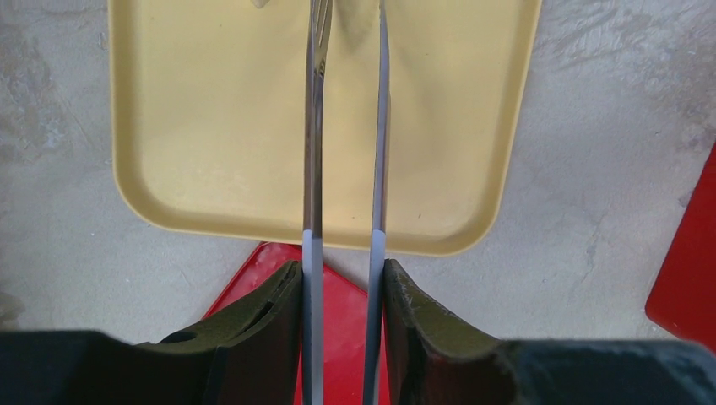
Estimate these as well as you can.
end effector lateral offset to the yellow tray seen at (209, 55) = 7.7 centimetres left
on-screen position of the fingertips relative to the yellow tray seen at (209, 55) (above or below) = below
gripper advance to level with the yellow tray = 11.3 centimetres
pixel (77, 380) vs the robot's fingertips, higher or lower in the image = lower
